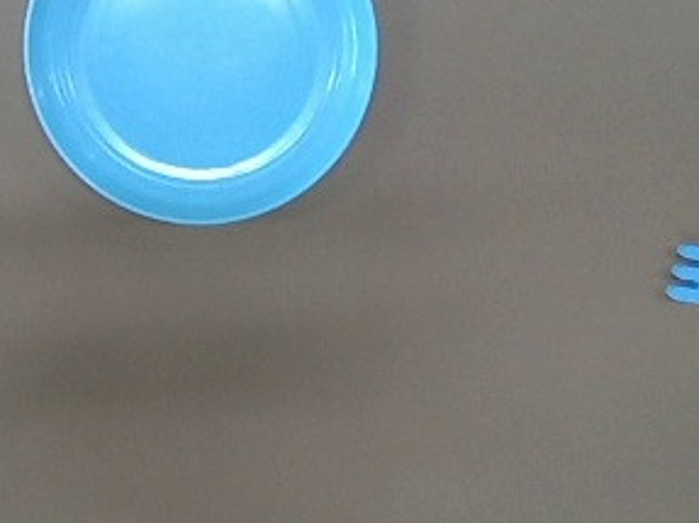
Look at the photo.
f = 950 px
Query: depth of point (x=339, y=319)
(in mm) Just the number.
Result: 597
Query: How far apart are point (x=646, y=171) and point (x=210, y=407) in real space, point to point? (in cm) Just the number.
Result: 30.8
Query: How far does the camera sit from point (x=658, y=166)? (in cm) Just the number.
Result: 61.0
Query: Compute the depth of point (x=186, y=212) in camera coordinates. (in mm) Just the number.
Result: 541
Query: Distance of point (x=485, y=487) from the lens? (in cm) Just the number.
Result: 64.8
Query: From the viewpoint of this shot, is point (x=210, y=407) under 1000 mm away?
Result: Yes
